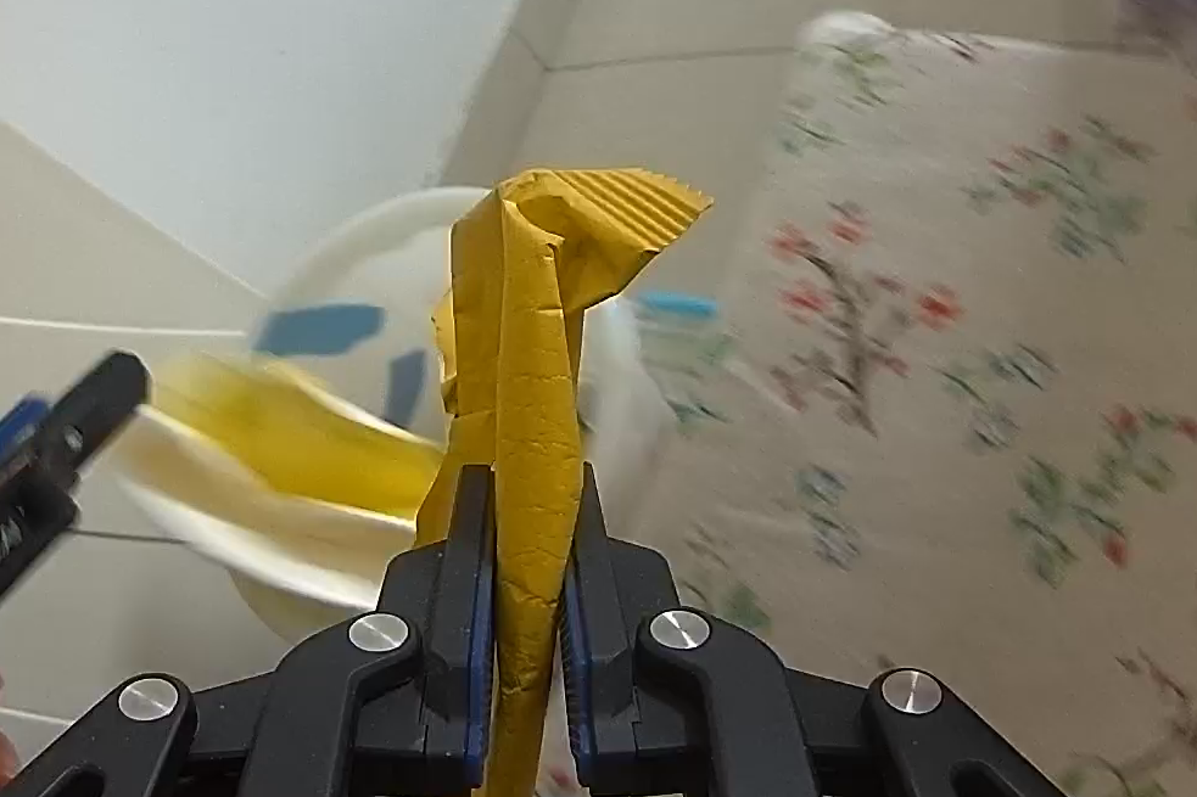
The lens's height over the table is 181 millimetres.
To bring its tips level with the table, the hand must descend 67 millimetres.
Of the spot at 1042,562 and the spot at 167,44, the spot at 167,44 is higher.
